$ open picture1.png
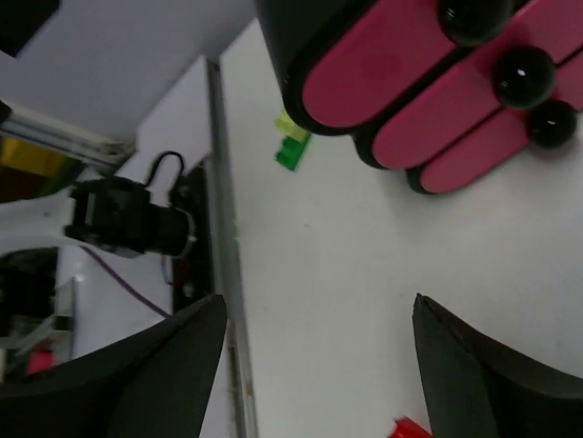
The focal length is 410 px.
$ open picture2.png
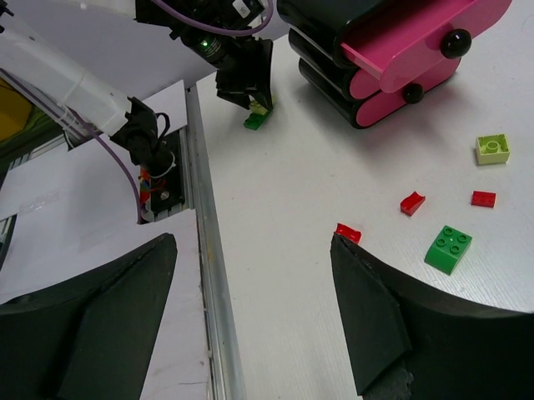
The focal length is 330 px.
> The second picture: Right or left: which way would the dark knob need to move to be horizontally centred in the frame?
Left
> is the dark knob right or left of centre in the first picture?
Right
